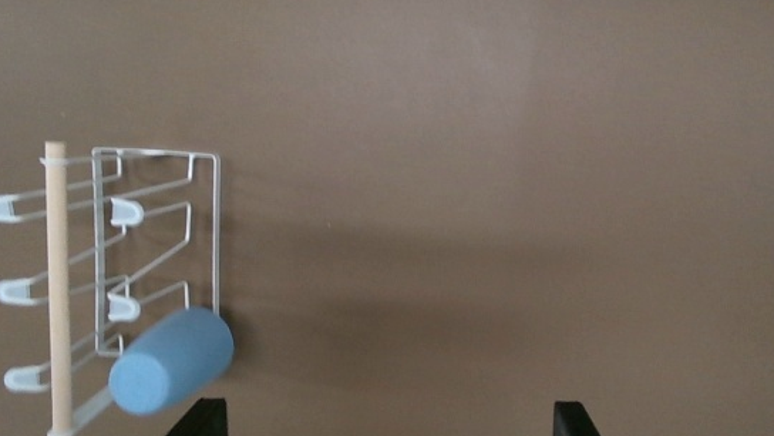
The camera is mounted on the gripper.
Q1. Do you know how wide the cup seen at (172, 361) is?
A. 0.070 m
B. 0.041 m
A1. A

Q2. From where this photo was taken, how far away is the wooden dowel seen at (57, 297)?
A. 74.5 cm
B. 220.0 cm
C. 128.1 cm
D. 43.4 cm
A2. D

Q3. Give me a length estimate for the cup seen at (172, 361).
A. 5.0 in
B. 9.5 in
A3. A

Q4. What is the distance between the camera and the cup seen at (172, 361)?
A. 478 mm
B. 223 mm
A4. A

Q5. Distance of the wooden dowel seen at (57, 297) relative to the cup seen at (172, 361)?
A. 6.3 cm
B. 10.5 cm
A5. B

